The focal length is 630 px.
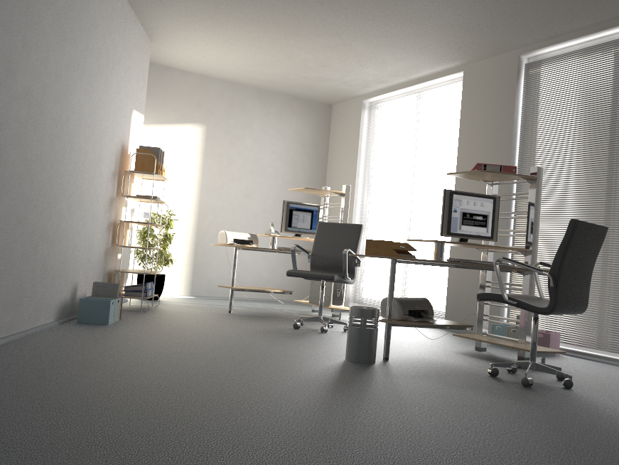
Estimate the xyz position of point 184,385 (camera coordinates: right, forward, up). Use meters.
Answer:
(-0.62, 3.13, -0.75)

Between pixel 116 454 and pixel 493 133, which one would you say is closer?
pixel 116 454

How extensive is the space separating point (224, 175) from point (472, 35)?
12.9ft

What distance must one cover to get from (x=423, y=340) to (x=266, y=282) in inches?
142

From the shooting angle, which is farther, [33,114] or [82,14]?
[82,14]

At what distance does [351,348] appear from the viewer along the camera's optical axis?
13.9ft

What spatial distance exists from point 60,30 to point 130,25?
6.59 ft

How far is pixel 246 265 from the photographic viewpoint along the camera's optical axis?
348 inches

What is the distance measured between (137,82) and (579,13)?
4450 millimetres

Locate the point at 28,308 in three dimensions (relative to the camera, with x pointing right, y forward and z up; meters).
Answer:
(-1.90, 4.31, -0.52)

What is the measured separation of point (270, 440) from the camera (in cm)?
233

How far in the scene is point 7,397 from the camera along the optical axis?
104 inches

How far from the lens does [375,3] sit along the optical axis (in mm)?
5632

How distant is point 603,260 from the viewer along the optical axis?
5.46 m

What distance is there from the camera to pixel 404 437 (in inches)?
98.8

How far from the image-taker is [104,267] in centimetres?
616

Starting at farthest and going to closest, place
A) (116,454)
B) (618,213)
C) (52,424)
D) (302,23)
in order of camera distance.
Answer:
(302,23) > (618,213) > (52,424) > (116,454)

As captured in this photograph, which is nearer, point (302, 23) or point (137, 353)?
point (137, 353)

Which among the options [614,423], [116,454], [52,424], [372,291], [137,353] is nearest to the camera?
[116,454]

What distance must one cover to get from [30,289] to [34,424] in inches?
88.1

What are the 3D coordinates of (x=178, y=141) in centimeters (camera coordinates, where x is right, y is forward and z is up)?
(-172, 834, 120)

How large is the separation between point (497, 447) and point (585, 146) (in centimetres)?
404

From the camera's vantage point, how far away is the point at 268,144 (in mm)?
8996
